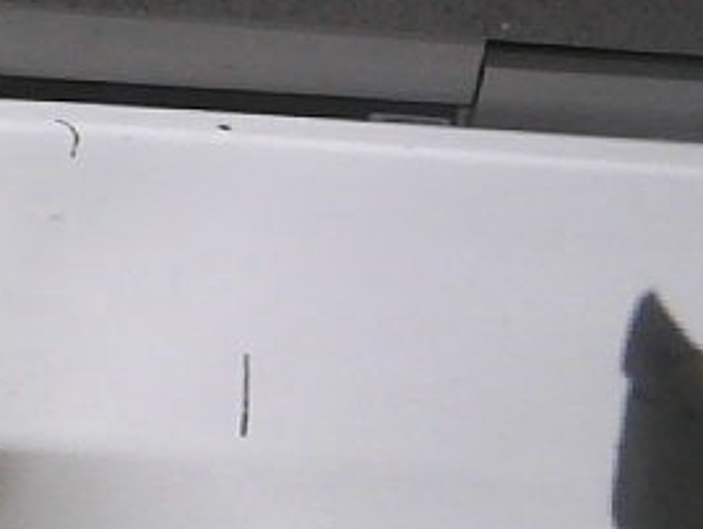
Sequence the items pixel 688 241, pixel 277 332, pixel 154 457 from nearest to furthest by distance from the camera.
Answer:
1. pixel 154 457
2. pixel 277 332
3. pixel 688 241

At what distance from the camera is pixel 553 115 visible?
0.613 meters

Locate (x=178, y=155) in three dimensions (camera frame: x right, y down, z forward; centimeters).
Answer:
(-7.7, -4.8, 56.8)

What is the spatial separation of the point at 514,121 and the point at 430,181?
0.210 feet

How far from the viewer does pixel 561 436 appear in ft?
1.584

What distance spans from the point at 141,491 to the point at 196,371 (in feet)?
0.183

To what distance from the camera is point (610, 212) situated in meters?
0.576

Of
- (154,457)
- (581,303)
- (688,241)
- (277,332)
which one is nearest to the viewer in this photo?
(154,457)

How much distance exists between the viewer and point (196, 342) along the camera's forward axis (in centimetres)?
49.1

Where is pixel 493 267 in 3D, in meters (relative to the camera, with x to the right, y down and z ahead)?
(0.058, 0.000, 0.542)

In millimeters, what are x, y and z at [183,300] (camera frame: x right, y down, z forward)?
(-66, 15, 505)

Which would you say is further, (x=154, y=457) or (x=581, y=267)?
(x=581, y=267)

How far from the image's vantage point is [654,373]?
0.110 meters

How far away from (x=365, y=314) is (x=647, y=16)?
18.1 cm

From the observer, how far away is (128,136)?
572 millimetres

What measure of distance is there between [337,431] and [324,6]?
187mm

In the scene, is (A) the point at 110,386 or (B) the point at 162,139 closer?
(A) the point at 110,386

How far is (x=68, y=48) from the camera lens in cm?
56.8

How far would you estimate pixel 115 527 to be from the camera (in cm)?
43.0

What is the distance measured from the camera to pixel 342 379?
488 millimetres

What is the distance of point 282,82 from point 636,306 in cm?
18.4

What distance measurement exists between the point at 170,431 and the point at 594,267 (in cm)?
19.6

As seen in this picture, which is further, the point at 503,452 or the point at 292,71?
the point at 292,71
